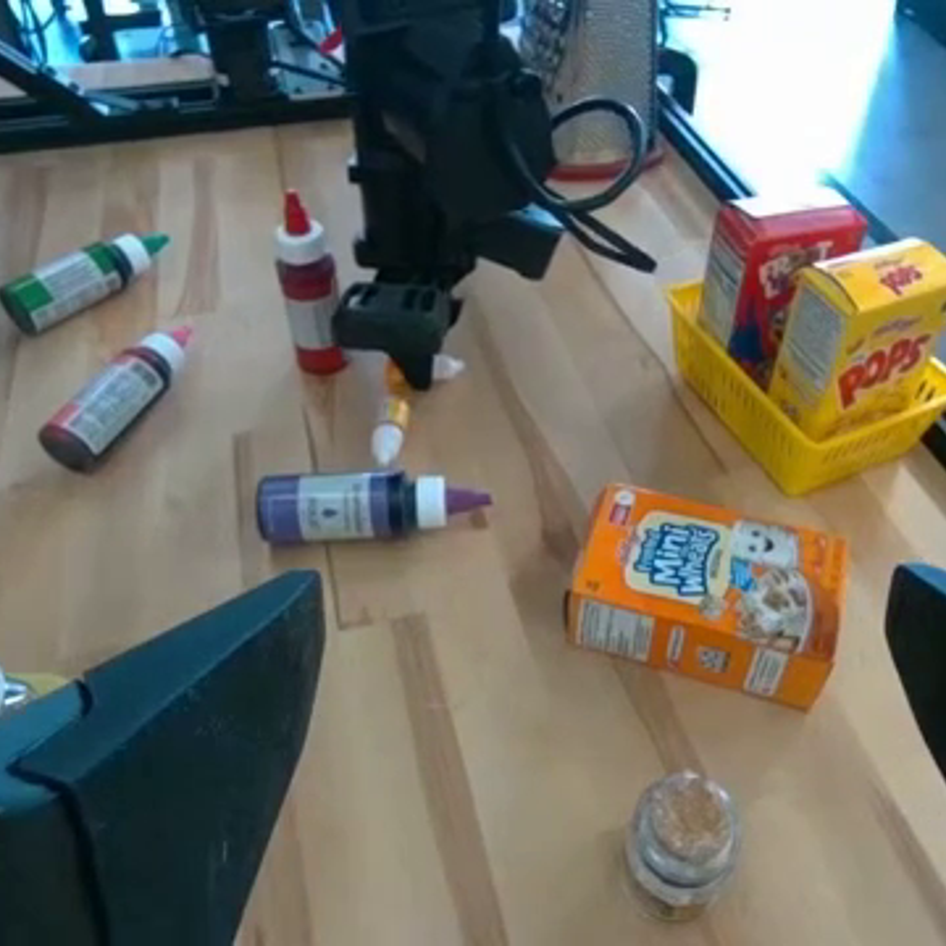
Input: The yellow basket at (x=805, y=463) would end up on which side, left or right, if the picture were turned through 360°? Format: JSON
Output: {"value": "right"}
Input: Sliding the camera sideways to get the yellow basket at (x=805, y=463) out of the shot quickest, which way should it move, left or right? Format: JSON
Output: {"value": "left"}
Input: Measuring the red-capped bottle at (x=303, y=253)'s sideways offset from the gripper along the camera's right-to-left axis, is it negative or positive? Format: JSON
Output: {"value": "positive"}
